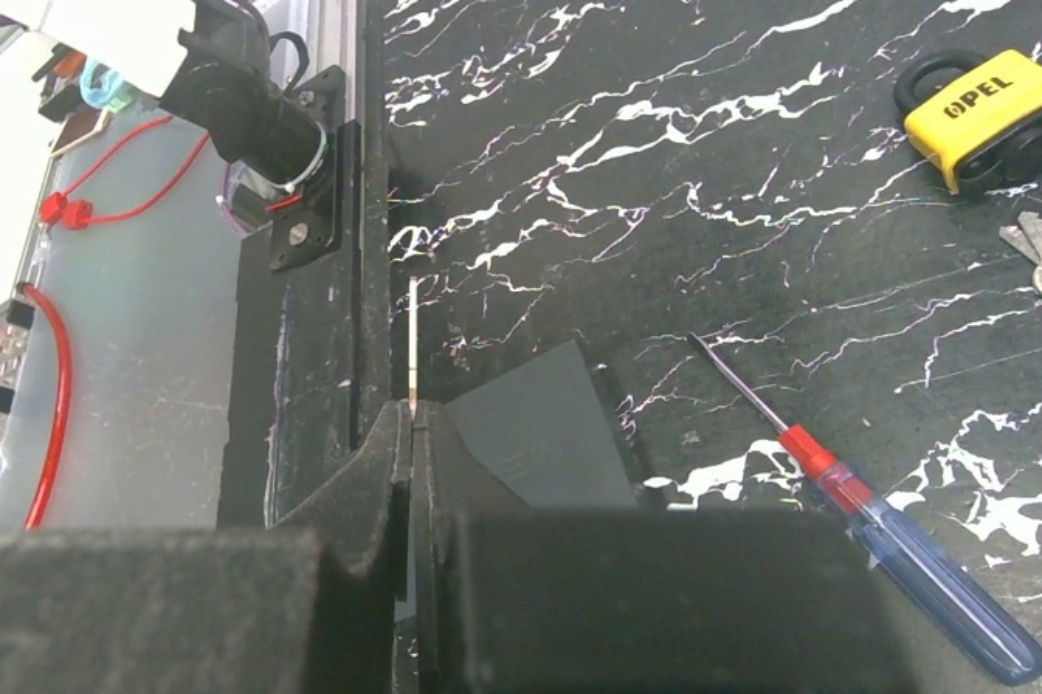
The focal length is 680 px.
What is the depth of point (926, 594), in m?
0.230
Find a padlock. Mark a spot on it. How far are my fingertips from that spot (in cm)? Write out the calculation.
Where the fingertips would meet: at (388, 408), depth ≈ 14.9 cm
Padlock: at (991, 127), depth ≈ 25.7 cm
Forward = object depth − fingertip depth = 25.7 − 14.9 = 10.8 cm
Right of the fingertips ≈ 22.7 cm
Down from the fingertips ≈ -9.5 cm
Distance = √(forward² + right² + down²) = √(10.8² + 22.7² + (-9.5)²) = 26.9 cm
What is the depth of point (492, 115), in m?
0.467
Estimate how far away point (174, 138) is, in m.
0.756
